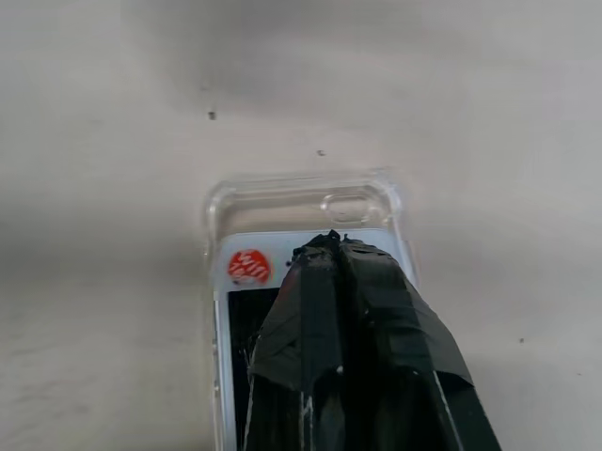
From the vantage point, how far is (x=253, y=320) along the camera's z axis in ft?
0.316

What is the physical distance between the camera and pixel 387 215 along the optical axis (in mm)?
119

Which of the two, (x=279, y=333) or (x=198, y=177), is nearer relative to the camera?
(x=279, y=333)

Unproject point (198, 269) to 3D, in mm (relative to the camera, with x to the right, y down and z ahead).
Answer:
(-27, 12, 104)

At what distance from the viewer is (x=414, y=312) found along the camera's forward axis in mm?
65

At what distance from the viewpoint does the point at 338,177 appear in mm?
120

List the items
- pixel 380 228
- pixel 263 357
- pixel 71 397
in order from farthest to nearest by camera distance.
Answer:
pixel 380 228 > pixel 71 397 > pixel 263 357

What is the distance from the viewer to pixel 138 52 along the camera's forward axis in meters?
0.117

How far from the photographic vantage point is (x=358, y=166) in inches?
4.80

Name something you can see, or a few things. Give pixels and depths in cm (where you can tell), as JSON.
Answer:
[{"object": "clear plastic phone case", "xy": [301, 199]}, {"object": "small red sticker", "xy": [246, 268], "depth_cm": 10.0}]

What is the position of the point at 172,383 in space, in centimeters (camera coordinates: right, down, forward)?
(-3.2, 4.1, 9.4)

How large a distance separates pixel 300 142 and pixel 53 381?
94mm

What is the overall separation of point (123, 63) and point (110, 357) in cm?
8.7

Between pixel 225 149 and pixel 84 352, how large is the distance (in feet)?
0.222

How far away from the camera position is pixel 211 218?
0.109 metres

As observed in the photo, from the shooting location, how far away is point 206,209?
10.9cm

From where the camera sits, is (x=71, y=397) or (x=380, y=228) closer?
(x=71, y=397)

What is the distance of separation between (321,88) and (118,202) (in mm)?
75
